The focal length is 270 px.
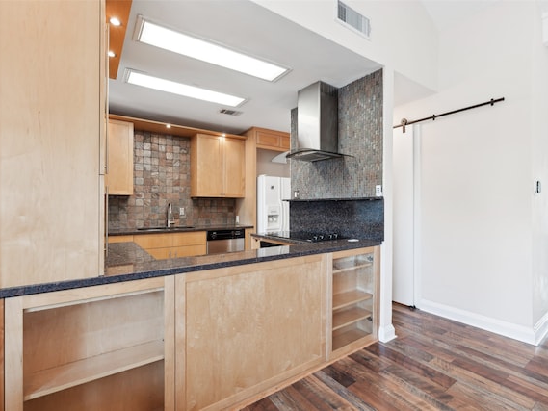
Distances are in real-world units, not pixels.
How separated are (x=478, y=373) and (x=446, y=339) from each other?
0.53 meters

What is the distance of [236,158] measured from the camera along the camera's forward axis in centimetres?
469

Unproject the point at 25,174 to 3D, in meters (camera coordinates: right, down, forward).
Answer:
(-0.97, -0.12, 1.05)

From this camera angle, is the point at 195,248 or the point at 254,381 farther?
the point at 195,248

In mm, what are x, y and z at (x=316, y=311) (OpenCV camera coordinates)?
(315, 786, 2009)

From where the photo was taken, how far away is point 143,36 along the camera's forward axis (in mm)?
2040

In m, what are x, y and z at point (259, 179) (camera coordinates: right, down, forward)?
(-0.25, -0.45, 4.63)

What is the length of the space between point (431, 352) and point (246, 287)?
176 cm

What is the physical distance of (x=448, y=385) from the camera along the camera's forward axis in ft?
6.03

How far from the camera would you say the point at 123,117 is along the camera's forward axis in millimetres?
3656

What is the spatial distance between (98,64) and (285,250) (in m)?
1.46

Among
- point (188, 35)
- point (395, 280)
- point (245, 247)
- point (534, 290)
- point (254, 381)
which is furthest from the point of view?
point (245, 247)

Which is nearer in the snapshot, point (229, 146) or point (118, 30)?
point (118, 30)

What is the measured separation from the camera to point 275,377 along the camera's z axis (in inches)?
70.6

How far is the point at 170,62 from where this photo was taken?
2.42m

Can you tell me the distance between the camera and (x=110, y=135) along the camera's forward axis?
367 centimetres

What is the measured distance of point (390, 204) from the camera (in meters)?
2.53

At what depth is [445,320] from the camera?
2913 millimetres

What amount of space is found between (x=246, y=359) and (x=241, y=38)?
2.26 meters

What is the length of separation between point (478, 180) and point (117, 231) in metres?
4.30

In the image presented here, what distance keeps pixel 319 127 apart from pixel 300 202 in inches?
42.7

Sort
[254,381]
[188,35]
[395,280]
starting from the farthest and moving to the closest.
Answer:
[395,280], [188,35], [254,381]

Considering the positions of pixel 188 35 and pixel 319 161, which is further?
pixel 319 161
